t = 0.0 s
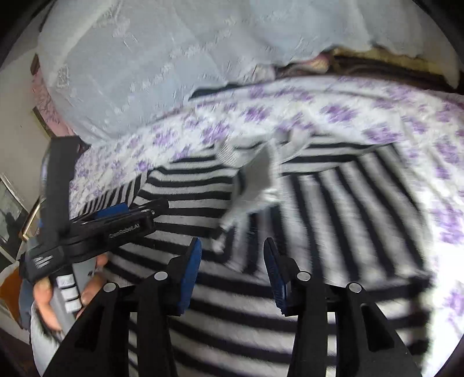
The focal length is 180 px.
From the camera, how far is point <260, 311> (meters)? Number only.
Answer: 0.121
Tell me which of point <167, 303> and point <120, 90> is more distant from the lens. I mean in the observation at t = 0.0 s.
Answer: point <120, 90>
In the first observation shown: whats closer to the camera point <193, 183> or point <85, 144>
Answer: point <193, 183>
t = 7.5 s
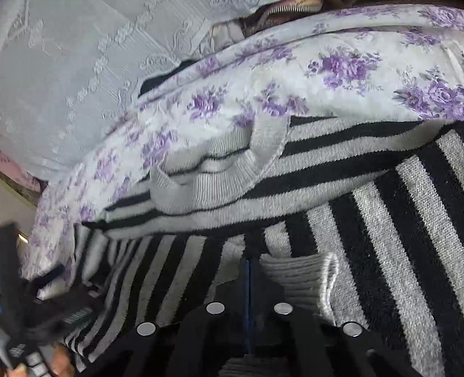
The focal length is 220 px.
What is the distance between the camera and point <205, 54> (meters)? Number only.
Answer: 0.391
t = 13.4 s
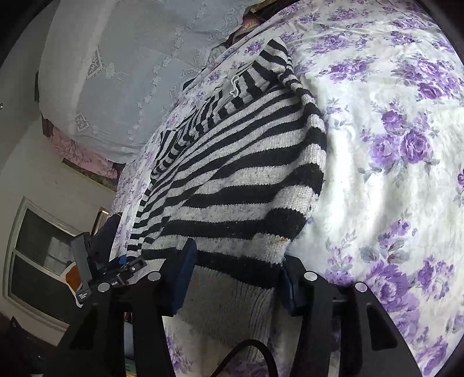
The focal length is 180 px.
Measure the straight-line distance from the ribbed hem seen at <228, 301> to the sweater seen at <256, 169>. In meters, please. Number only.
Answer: 0.096
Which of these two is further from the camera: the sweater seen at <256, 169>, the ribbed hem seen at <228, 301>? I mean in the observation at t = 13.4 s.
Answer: sweater
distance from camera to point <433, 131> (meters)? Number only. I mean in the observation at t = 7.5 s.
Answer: 0.091
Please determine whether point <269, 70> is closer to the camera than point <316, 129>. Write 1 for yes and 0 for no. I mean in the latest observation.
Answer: 0
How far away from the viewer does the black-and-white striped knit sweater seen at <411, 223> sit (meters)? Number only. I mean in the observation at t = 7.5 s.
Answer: 0.075
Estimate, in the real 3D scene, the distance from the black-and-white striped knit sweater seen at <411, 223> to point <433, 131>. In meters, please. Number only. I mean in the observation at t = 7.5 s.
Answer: 0.069
